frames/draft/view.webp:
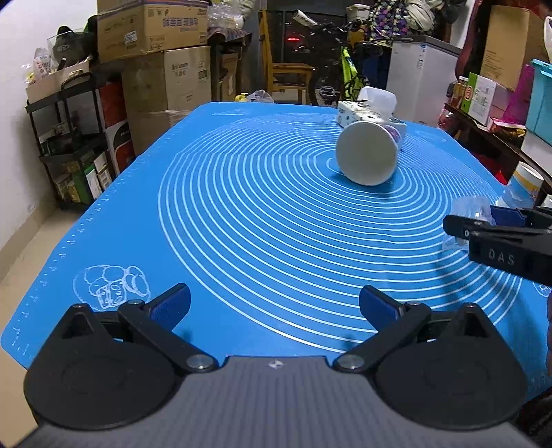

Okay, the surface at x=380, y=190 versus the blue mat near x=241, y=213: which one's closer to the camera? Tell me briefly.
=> It's the blue mat near x=241, y=213.
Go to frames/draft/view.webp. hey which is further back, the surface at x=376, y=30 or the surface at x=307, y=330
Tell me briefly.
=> The surface at x=376, y=30, I'd say.
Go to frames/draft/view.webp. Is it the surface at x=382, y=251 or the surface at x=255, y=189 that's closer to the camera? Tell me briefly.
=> The surface at x=382, y=251 sits closer.
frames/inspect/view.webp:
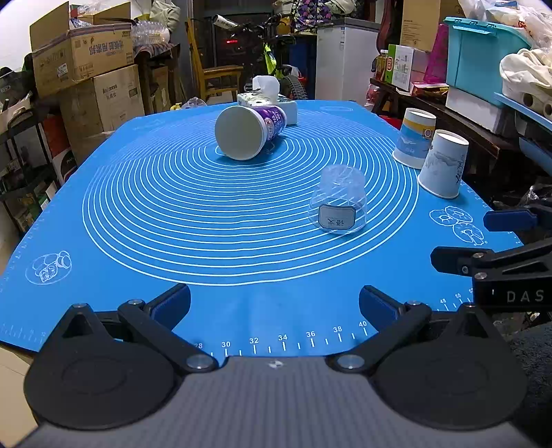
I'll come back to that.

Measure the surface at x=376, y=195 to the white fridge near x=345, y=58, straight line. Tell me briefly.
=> About 138.0 cm apart.
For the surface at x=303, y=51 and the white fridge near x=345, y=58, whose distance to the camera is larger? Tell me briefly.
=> The surface at x=303, y=51, it's more distant.
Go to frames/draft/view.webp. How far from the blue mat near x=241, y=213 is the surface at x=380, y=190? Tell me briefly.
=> Best guess: 17.6 cm.
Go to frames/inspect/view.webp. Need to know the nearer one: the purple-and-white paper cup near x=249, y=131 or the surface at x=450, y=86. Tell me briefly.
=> Pretty sure it's the purple-and-white paper cup near x=249, y=131.
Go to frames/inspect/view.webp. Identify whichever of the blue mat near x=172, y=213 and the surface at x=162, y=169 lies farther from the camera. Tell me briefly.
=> The surface at x=162, y=169 is the farther one.
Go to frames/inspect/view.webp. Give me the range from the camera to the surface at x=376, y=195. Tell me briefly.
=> 29.2 cm or so.
